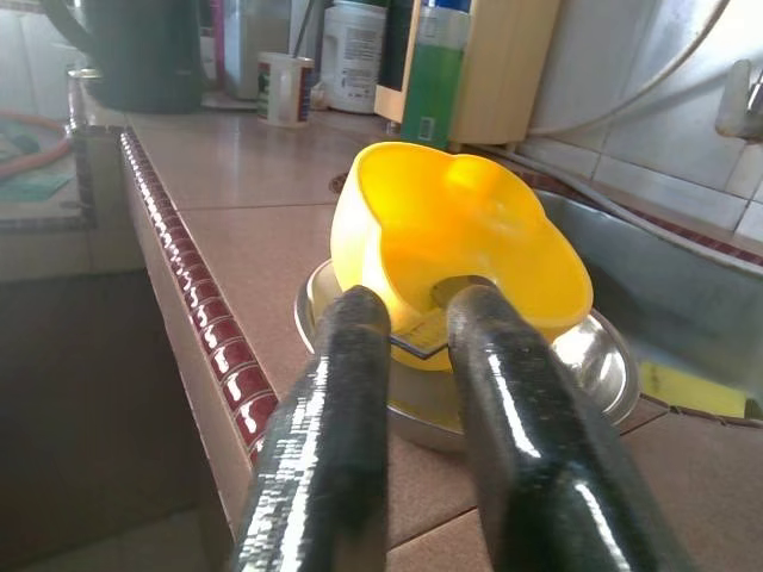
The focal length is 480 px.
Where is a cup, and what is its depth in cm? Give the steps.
Position in the image: (284, 74)
Edge pixels: (279, 125), (286, 54)
Apparent span = √((286 − 279)² + (125 − 54)²) = 71 px
True span ≈ 9.4 cm
Distance = focal length × true span / apparent span = 480 × 9.4 / 71 = 63.5 cm
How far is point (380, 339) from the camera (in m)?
0.081
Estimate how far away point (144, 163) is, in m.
0.457
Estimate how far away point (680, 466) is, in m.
0.193
